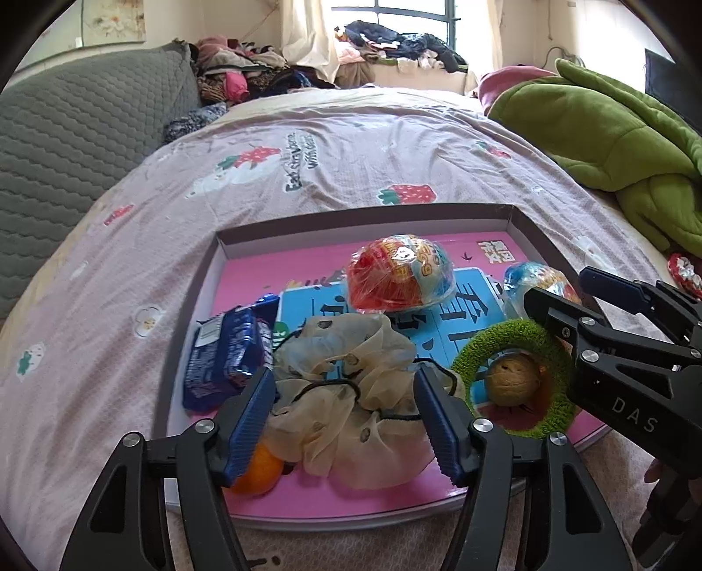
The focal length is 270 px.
Q1. Which is further off, pixel (137,148) or pixel (470,372)?
A1. Out of pixel (137,148) and pixel (470,372), the one further from the camera is pixel (137,148).

Q2. please estimate depth for pixel (510,117)
I need it in centimetres. Round it.
A2. Seen from the camera, pixel (510,117) lies at a depth of 47cm.

Q3. If you measured straight from pixel (510,117) to pixel (470,372) with a ruler, what would you get? I need it in centimetres. Round it.
A3. distance from pixel (510,117) to pixel (470,372) is roughly 70cm

Q4. Please report the distance between the lens and pixel (400,73). I need it in centimetres. Round it.
A4. Pixel (400,73) is at a depth of 185cm.

Q5. quick q: pixel (126,320) under 40cm from the cam? Write 1 for yes and 0 for no.
A5. 1

Q6. What's the additional depth of pixel (282,369) compared with pixel (499,434)? I need it in centimetres. Round it.
A6. The depth of pixel (282,369) exceeds that of pixel (499,434) by 7cm.

Q7. Q: distance between pixel (499,434) and pixel (126,320)? I need it in centimetres. Round it.
A7. Straight-line distance, pixel (499,434) to pixel (126,320): 28cm.

